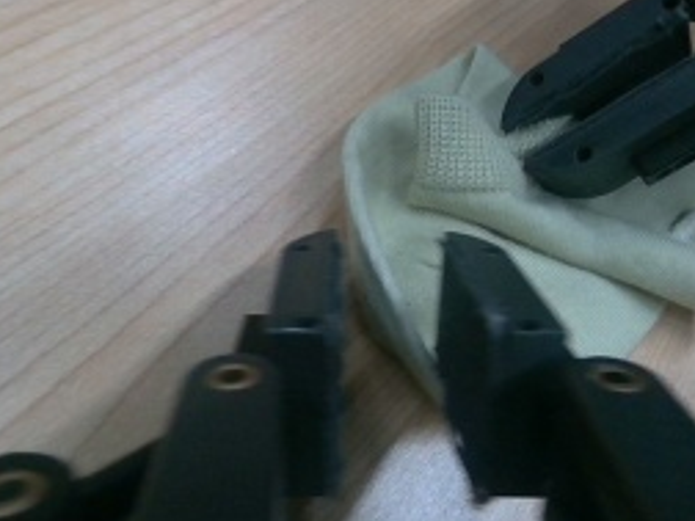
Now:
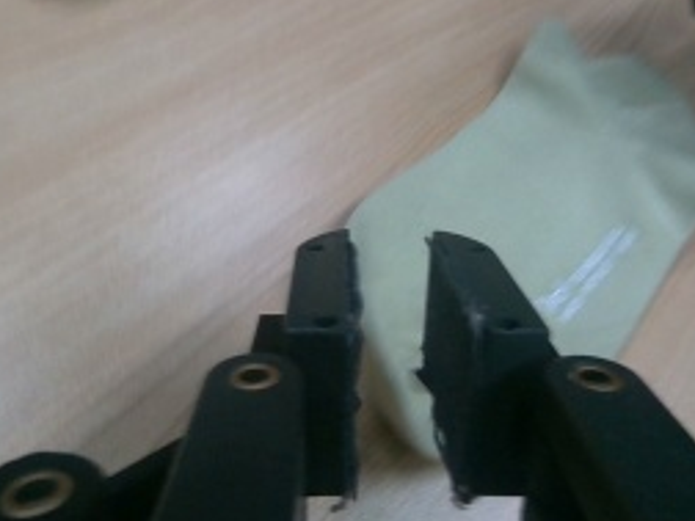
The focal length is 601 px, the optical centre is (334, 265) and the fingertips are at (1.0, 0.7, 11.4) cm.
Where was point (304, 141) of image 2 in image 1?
[269, 46]
